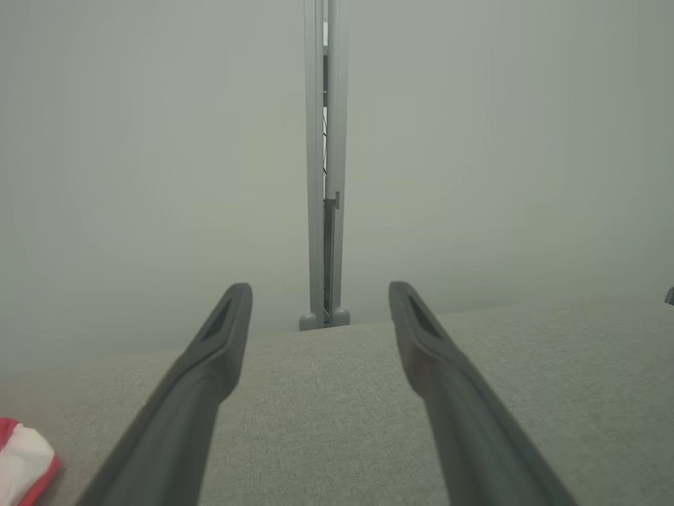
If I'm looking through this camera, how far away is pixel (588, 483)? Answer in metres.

Roughly 0.252 m from the viewpoint.

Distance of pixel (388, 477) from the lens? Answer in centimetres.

Around 25.6 cm.

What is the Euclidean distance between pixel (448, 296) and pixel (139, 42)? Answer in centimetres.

About 77.3 cm.

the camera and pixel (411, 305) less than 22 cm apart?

yep

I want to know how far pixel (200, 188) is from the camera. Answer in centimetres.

Depth: 60.2 cm.

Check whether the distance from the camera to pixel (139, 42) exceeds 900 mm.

nope

